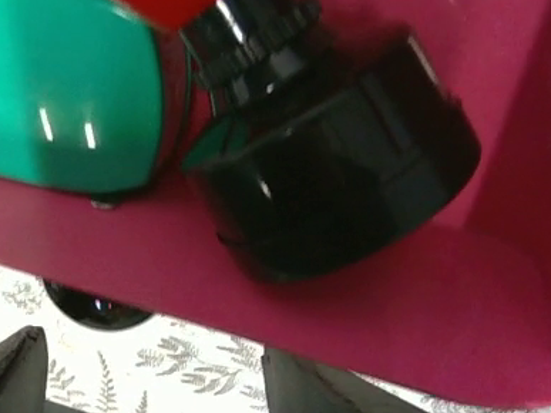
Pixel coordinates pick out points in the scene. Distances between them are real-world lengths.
distance between the point at [266, 298] and the point at [87, 272] = 3 centimeters
camera depth of the green-and-grey block near [32, 66] = 10 centimeters
line length the point at [130, 123] to the green-and-grey block near [32, 66] = 2 centimeters
